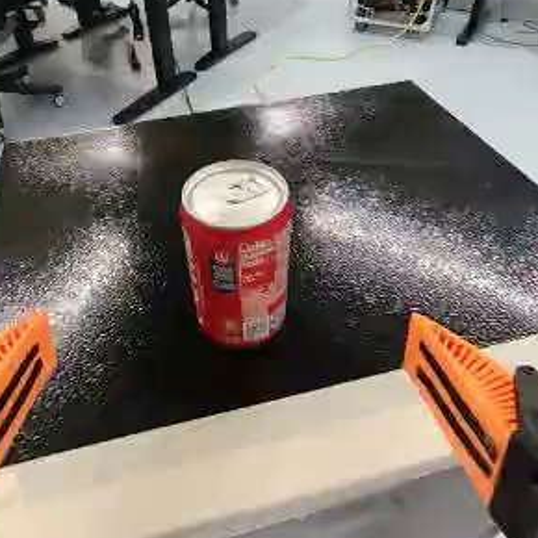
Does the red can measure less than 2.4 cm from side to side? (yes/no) no
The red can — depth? approx. 21.5 cm
